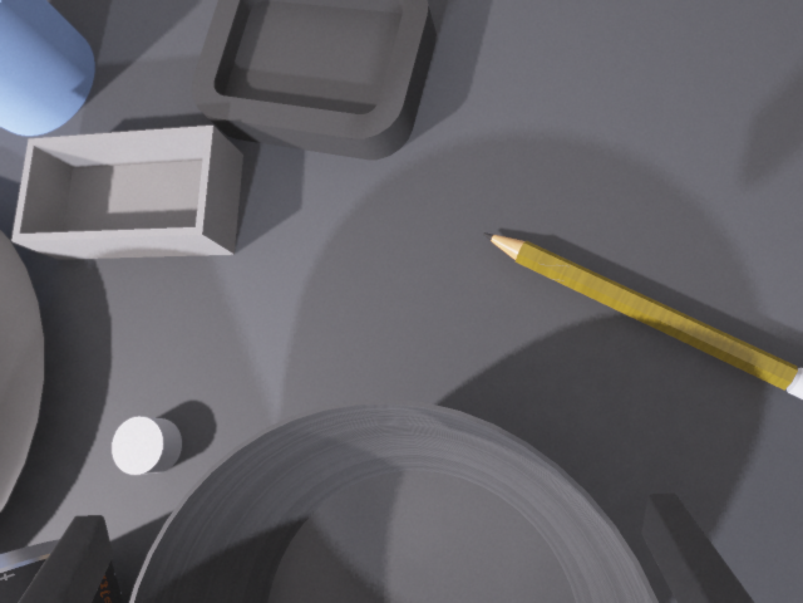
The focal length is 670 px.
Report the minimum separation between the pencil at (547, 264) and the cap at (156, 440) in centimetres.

12

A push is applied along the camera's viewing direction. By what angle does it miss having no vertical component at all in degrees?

72

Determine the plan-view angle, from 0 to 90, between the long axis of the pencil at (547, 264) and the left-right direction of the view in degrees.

30

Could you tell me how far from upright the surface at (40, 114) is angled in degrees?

3

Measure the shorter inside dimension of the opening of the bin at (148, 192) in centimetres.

3

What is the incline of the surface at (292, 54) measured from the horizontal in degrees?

0

